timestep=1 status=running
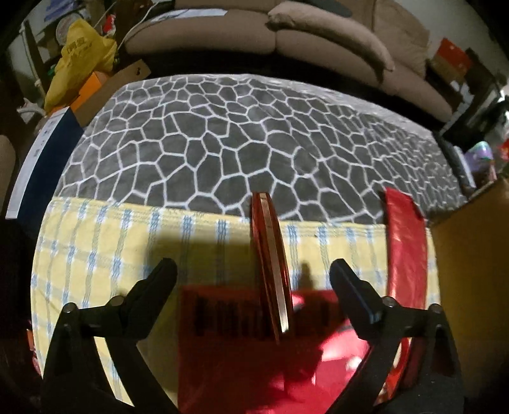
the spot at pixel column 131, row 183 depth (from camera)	6.3 inches.
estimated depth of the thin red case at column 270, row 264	5.0 inches.
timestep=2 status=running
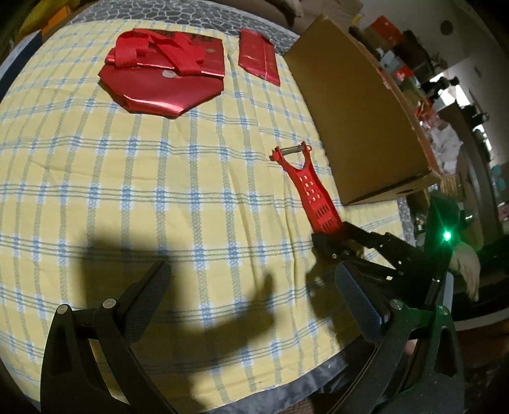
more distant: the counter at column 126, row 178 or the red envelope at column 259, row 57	The red envelope.
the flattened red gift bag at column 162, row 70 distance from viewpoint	6.4 inches.
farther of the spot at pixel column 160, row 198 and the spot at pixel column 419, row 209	The spot at pixel column 419, row 209.
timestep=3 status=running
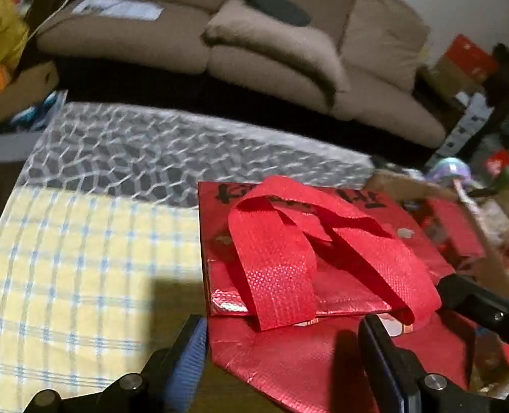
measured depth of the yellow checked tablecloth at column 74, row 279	11.6 inches.
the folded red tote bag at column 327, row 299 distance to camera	5.1 inches.
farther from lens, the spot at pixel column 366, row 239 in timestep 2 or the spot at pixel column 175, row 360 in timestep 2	The spot at pixel column 366, row 239 in timestep 2.
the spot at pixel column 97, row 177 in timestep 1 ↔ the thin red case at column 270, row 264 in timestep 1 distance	7.5 inches.
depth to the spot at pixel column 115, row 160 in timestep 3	17.1 inches.
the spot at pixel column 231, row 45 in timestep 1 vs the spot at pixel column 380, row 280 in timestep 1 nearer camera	The spot at pixel column 380, row 280 in timestep 1.
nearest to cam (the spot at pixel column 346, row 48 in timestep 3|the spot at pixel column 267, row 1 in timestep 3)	The spot at pixel column 267, row 1 in timestep 3.
